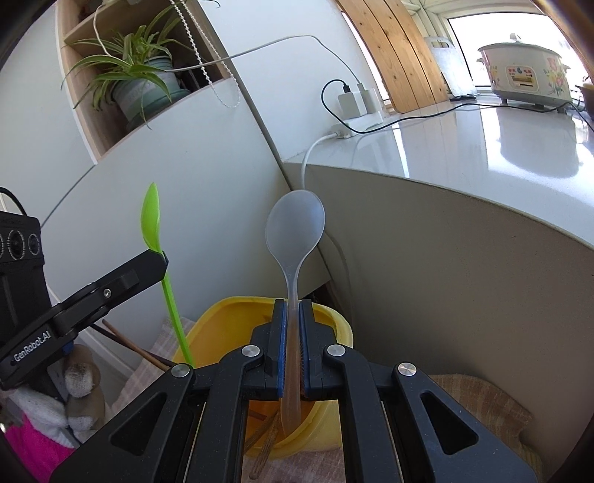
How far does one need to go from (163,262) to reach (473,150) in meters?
0.27

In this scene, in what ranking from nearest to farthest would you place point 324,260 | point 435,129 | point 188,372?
point 188,372, point 435,129, point 324,260

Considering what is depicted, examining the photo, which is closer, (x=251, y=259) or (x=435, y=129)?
(x=435, y=129)

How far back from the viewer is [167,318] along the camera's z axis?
44.9cm

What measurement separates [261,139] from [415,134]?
0.27 meters

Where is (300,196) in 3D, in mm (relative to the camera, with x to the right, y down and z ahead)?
(5, -35, 153)

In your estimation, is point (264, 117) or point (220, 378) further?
point (264, 117)

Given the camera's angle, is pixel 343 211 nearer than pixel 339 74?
Yes

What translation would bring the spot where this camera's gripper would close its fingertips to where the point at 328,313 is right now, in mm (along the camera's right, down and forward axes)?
(23, 8, 19)

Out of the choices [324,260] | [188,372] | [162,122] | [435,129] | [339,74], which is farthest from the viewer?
[324,260]

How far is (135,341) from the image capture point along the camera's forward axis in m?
0.44

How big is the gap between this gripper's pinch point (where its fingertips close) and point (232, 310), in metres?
0.10

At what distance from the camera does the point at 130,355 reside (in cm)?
44.7

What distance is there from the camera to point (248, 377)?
68mm

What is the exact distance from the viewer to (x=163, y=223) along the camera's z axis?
15.16 inches

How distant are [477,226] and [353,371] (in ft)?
0.40

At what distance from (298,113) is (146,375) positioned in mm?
612

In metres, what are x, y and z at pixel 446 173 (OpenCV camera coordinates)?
(0.118, -0.057, 0.140)

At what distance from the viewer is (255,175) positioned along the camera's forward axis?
0.42 meters

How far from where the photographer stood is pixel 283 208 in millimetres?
151

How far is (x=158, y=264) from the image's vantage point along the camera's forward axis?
4.31 inches

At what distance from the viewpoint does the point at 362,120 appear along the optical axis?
1.236ft

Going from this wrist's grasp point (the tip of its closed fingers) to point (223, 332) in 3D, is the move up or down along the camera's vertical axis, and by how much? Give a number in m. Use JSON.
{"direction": "down", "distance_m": 0.048}

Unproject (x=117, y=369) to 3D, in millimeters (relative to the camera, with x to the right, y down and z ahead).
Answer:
(-496, 345, 433)

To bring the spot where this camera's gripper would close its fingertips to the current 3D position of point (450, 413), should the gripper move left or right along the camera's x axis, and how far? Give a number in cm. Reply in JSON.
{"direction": "right", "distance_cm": 4.5}

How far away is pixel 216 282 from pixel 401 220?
1.308 ft
